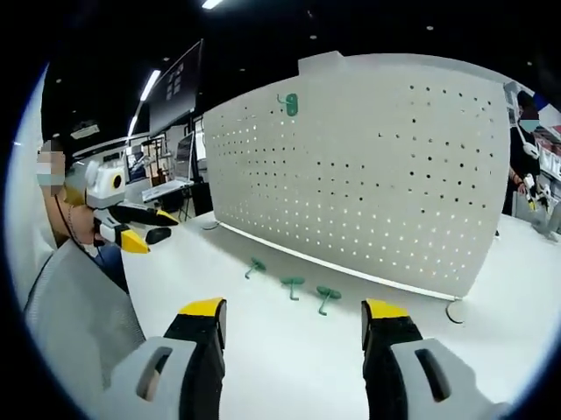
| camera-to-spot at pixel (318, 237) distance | 36.0 cm |
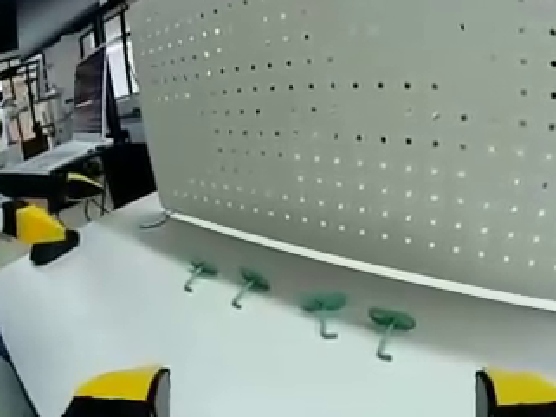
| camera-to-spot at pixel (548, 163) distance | 23.9 cm |
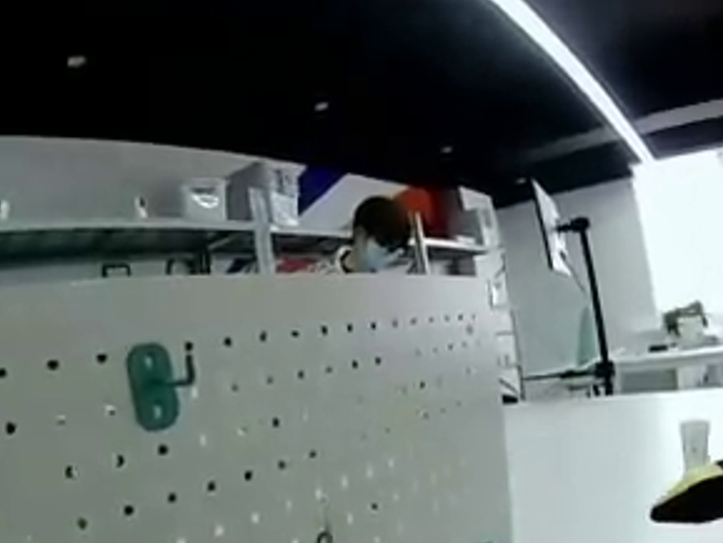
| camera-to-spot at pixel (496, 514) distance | 48.4 cm |
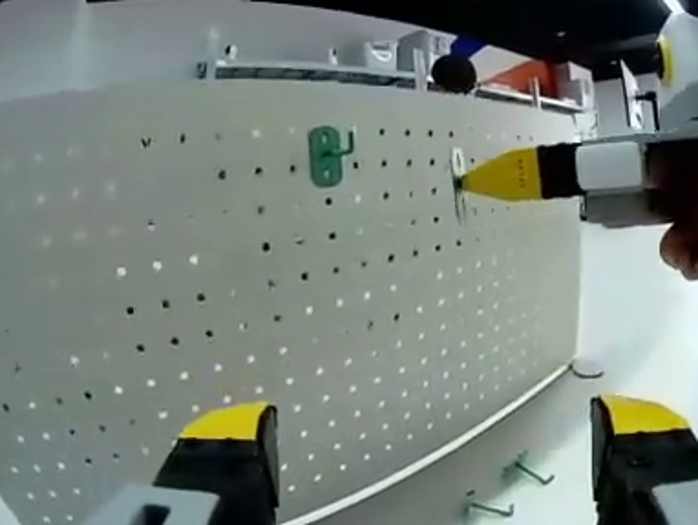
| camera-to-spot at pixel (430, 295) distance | 34.4 cm |
